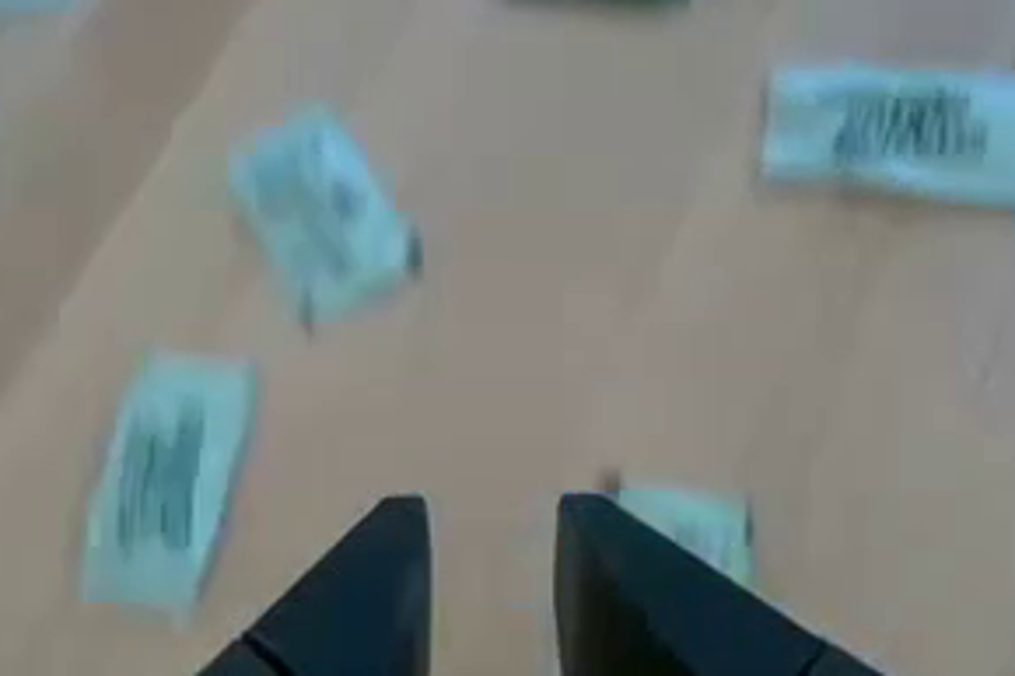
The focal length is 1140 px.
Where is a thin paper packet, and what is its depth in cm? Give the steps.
Position in the image: (334, 232)
Edge pixels: (263, 248), (379, 182)
Size in pixels = sqrt((379 - 263)^2 + (248 - 182)^2) = 133 px
Actual size: about 3.5 cm
Distance = focal length * actual size / size in pixels = 1140 * 3.5 / 133 = 30.0 cm
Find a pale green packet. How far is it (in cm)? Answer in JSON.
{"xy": [918, 131], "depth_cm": 27.6}
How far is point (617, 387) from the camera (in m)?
0.27
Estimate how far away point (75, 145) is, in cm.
33.0
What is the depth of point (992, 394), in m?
0.25
